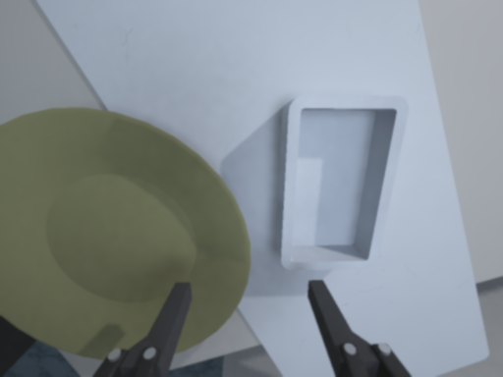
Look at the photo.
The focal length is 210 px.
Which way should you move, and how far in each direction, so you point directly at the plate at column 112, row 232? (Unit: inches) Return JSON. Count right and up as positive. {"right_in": -4.4, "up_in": 0.8}
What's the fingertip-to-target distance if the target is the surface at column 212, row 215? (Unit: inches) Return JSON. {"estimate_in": 2.3}
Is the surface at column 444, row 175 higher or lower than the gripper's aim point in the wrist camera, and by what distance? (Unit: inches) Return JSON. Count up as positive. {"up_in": 2.5}
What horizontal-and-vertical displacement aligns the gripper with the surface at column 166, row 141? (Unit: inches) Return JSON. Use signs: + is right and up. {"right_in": -2.1, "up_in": 3.7}
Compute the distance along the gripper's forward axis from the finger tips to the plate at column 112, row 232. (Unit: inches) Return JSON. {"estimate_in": 1.7}
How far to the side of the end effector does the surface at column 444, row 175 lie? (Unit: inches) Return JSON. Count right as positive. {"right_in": 6.2}
